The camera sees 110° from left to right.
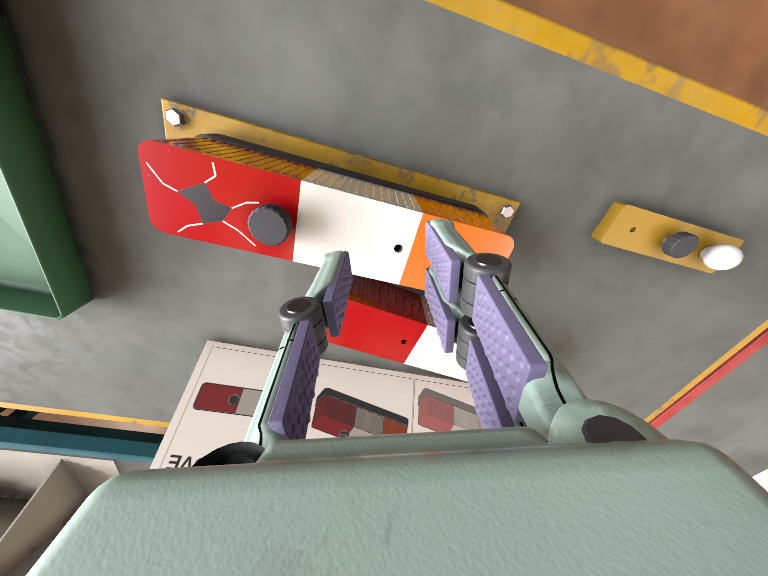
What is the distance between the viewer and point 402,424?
0.349 m

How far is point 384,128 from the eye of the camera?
0.233 m

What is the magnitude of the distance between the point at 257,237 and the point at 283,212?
2.3 centimetres

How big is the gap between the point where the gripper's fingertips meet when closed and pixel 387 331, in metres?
0.152

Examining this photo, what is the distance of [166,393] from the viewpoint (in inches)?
15.72

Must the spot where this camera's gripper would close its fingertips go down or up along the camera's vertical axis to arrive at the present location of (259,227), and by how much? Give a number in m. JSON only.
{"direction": "up", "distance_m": 0.033}

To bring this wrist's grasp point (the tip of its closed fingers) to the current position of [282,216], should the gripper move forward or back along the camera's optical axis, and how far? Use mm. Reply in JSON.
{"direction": "forward", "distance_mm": 35}

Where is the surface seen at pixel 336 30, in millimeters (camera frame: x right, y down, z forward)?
(-35, -191, 200)

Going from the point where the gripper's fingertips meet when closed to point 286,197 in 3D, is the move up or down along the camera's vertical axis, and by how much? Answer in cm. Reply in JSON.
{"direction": "up", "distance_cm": 5.5}

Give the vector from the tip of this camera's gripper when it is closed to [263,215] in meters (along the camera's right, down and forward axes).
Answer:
(-0.076, -0.040, 0.033)

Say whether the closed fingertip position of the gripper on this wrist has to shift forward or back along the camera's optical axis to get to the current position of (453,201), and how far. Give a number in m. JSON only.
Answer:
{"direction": "forward", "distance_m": 0.116}

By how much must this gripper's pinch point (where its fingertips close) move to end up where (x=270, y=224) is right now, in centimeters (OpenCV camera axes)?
(-7.3, -3.5, 3.6)

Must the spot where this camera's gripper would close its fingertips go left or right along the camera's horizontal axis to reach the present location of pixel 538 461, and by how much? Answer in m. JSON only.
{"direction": "right", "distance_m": 0.017}

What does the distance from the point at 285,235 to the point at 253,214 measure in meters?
0.021

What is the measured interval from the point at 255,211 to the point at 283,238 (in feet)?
0.072

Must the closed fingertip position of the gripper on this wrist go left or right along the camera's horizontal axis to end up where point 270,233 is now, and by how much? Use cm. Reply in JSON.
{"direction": "left", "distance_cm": 7.4}

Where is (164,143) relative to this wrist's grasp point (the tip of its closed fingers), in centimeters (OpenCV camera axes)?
(-13.2, -8.1, 2.9)

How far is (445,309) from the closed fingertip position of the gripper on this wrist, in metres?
0.032

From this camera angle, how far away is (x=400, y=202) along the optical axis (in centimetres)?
19.1

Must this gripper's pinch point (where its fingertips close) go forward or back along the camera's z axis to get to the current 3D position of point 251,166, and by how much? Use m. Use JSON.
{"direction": "forward", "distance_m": 0.037}
